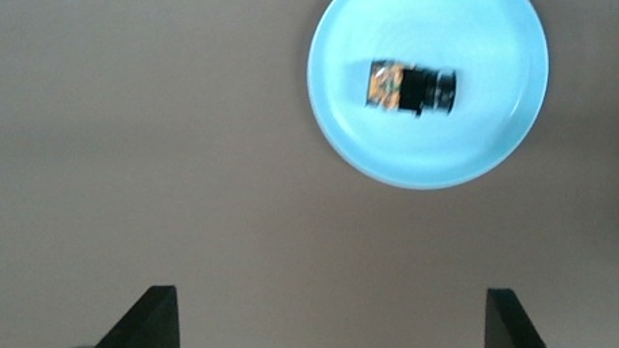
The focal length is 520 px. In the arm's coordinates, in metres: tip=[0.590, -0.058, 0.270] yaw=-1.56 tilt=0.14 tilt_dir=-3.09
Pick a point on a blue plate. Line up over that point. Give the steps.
Blue plate: pixel (483, 18)
Going straight down, the gripper lands at: (349, 120)
Error right in the picture ≈ 0.106 m
Error up in the picture ≈ 0.080 m
Picture right, in the arm's axes = (cos(yaw), sin(yaw)) = (cos(-1.56), sin(-1.56)) = (0.011, -1.000)
Picture up, in the arm's axes = (-sin(yaw), cos(yaw)) = (1.000, 0.011)
Move = error right × picture right + error up × picture up = 0.106 × (0.011, -1.000) + 0.080 × (1.000, 0.011) = (0.081, -0.105) m
Target = tip + move = (0.590, -0.058) + (0.081, -0.105) = (0.671, -0.163) m
Length of the move = √(0.081² + (-0.105)²) = 0.133 m
Lined up to begin with (within 0.02 m)? 0.133 ≥ 0.02, so no
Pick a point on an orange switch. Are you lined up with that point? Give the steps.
Orange switch: pixel (409, 87)
Going straight down, the gripper lands at: (349, 120)
Error right in the picture ≈ 0.046 m
Error up in the picture ≈ 0.031 m
Picture right, in the arm's axes = (cos(yaw), sin(yaw)) = (cos(-1.56), sin(-1.56)) = (0.011, -1.000)
Picture up, in the arm's axes = (-sin(yaw), cos(yaw)) = (1.000, 0.011)
Move = error right × picture right + error up × picture up = 0.046 × (0.011, -1.000) + 0.031 × (1.000, 0.011) = (0.032, -0.046) m
Target = tip + move = (0.590, -0.058) + (0.032, -0.046) = (0.622, -0.104) m
Length of the move = √(0.032² + (-0.046)²) = 0.056 m
Lined up (within 0.02 m)? 0.056 ≥ 0.02, so no
